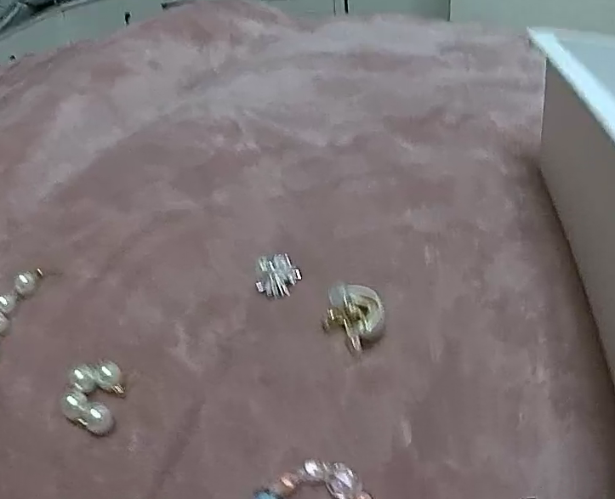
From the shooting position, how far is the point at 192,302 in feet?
0.784

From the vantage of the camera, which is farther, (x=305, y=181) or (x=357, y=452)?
(x=305, y=181)

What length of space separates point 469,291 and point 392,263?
4.0cm

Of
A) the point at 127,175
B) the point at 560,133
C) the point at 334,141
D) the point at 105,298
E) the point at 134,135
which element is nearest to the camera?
the point at 105,298

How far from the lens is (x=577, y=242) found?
0.238 m

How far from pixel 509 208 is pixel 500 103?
0.162 meters

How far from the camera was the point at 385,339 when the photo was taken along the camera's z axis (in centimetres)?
21.2

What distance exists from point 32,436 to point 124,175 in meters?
0.187

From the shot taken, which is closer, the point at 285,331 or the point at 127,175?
the point at 285,331

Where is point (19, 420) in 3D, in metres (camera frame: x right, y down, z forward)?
(-0.123, 0.063, 0.186)

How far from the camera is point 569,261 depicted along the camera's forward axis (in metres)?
0.248

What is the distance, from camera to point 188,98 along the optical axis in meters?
0.441

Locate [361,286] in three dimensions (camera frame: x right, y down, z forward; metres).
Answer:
(0.024, 0.017, 0.238)

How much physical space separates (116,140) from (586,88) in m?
0.335

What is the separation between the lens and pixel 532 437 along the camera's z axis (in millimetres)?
167

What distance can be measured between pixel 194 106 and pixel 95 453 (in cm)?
30.0

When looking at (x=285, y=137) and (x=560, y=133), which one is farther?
(x=285, y=137)

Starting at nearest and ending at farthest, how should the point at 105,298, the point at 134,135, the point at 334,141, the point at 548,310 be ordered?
the point at 548,310 < the point at 105,298 < the point at 334,141 < the point at 134,135

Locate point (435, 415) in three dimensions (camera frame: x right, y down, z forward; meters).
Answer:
(0.047, 0.060, 0.180)

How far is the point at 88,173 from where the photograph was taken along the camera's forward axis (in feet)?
1.120

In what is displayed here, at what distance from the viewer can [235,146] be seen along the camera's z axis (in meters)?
0.345

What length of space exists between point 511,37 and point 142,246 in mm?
523

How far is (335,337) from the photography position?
215 millimetres
